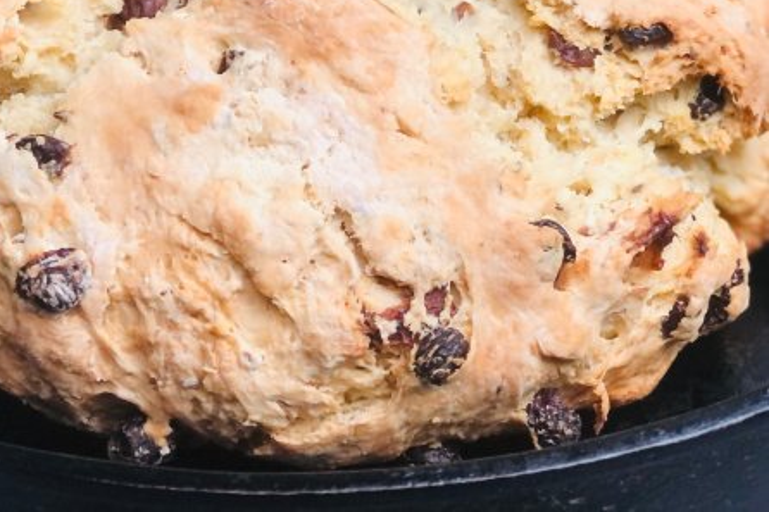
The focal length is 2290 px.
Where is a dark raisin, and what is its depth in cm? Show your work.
Location: (54, 280)
Edge pixels: (16, 292), (90, 266)
Size in the image = sqrt((90 - 16)^2 + (292 - 266)^2) = 78 px
True size: about 1.3 cm
Distance = focal length * true size / size in the image = 2290 * 1.3 / 78 = 38.2 cm
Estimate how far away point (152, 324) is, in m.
0.381
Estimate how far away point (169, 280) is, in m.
0.381
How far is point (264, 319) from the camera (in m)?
0.381
